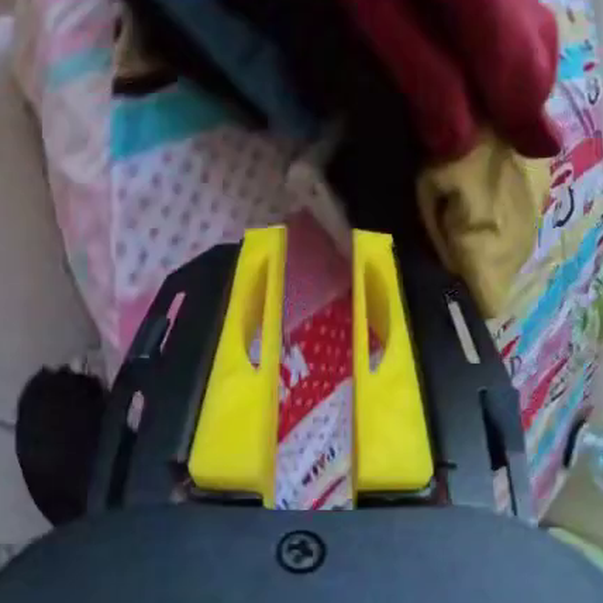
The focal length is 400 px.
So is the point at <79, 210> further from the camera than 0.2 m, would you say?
Yes
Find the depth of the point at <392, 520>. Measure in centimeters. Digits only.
5.4
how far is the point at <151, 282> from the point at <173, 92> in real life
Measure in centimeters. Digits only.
16.4
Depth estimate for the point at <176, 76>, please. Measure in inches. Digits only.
11.8
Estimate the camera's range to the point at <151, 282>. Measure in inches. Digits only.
12.9
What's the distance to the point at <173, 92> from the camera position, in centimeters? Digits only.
30.1
